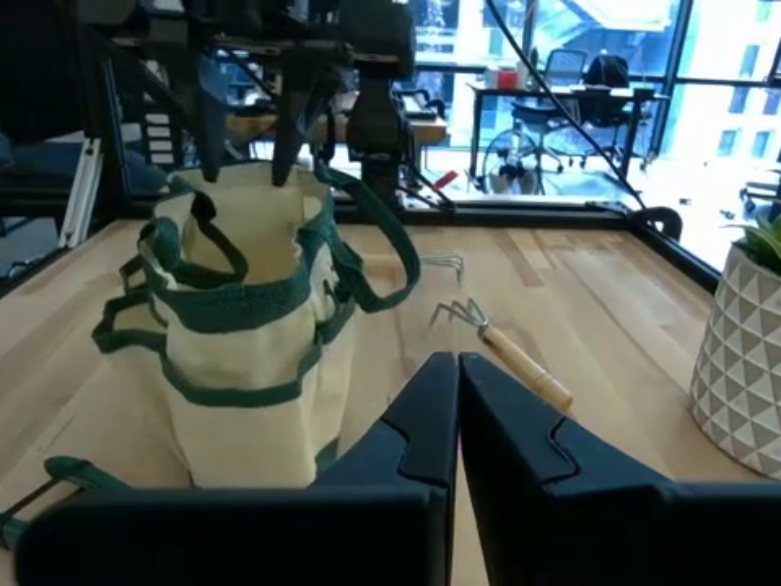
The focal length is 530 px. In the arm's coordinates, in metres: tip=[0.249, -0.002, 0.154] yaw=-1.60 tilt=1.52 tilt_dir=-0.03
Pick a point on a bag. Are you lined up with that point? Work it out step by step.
Bag: at (225, 334)
Going straight down, the gripper lands: below the image
Offset right in the image ≈ -0.086 m
Offset up in the image ≈ 0.095 m
Image right, in the arm's axes = (cos(yaw), sin(yaw)) = (cos(-1.60), sin(-1.60)) = (-0.029, -1.000)
Image up, in the arm's axes = (-sin(yaw), cos(yaw)) = (1.000, -0.029)
Move = offset right × image right + offset up × image up = -0.086 × (-0.029, -1.000) + 0.095 × (1.000, -0.029) = (0.097, 0.083) m
New position = tip + move = (0.249, -0.002) + (0.097, 0.083) = (0.346, 0.081) m
Length of the move = √(0.097² + 0.083²) = 0.128 m
Lined up (within 0.02 m)? 0.128 ≥ 0.02, so no
